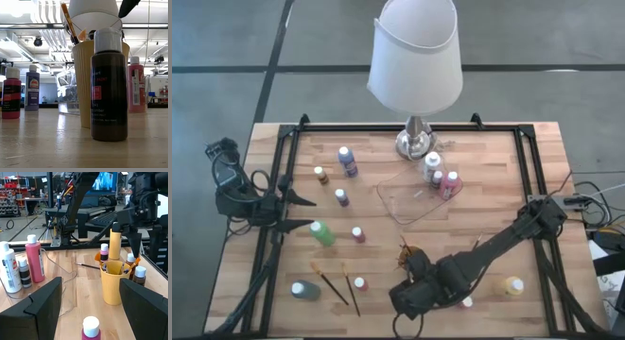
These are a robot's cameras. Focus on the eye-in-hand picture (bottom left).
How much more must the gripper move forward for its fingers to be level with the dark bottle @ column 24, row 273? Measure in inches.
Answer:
14.2 inches
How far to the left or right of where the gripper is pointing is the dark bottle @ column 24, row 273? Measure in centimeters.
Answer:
left by 19.0 centimeters
